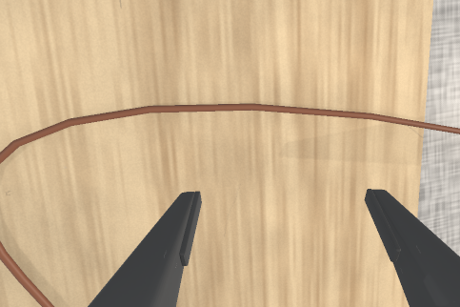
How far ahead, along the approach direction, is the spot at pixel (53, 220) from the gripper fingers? 0.8 centimeters
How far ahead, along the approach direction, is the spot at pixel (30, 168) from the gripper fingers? 1.6 centimeters
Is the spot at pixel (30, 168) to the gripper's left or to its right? left
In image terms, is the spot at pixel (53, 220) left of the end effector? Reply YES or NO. YES
